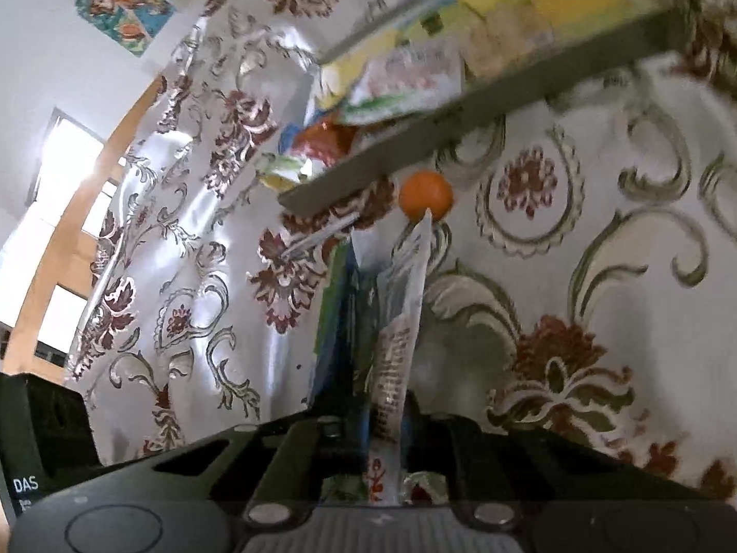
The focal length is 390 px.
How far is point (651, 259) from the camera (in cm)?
14.0
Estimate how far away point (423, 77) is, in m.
0.272
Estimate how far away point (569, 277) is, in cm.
16.3
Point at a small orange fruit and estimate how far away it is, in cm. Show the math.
Pixel: (425, 192)
Edges: (405, 214), (446, 180)
Apparent span = sqrt((446 - 405)^2 + (214 - 180)^2) = 53 px
Real span ≈ 3.4 cm
Distance from the camera = focal length * real span / apparent span = 390 * 3.4 / 53 = 25.0 cm
